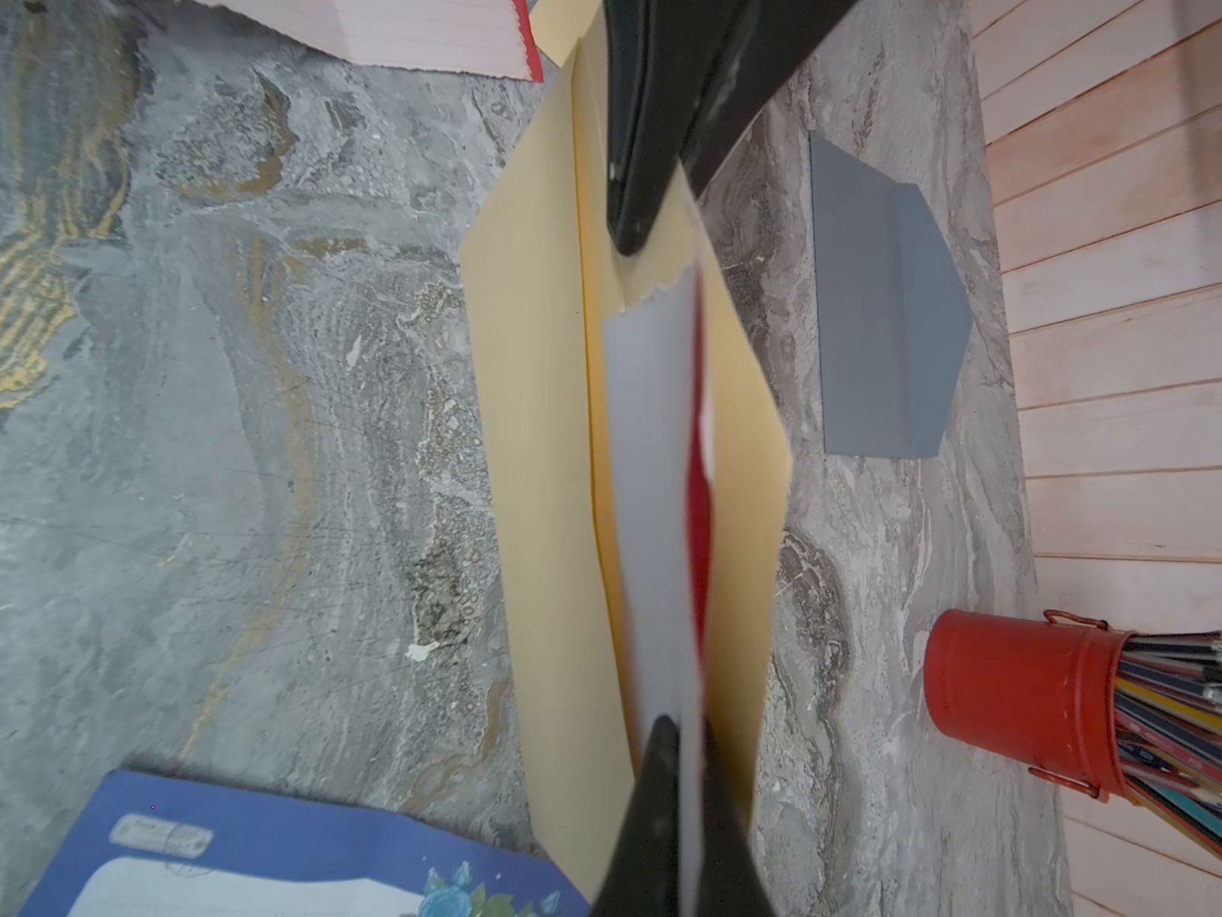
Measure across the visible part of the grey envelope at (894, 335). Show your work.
True size ≈ 22.4 cm
Opposite edges: (887, 176), (900, 457)
Size in pixels = √((900 - 887)² + (457 - 176)²) = 281 px
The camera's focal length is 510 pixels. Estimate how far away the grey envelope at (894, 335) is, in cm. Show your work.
Depth = focal length × true size / size in pixels = 510 × 22.4 / 281 = 40.7 cm
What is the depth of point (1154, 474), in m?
0.47
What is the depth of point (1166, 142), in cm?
46.2
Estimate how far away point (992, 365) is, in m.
0.52
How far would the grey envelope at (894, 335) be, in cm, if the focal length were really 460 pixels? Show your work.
Depth = focal length × true size / size in pixels = 460 × 22.4 / 281 = 36.7 cm
